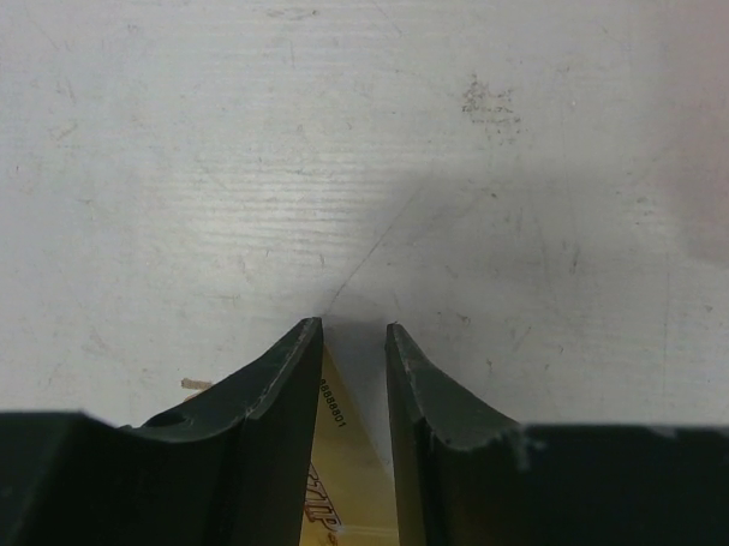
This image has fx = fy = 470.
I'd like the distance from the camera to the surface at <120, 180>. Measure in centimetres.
15.3cm

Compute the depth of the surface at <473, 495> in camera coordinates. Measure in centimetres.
4.1cm

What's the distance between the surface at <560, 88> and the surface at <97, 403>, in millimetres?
182mm

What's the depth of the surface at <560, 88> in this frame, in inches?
5.6in

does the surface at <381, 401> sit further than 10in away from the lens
No

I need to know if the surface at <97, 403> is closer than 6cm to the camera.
No

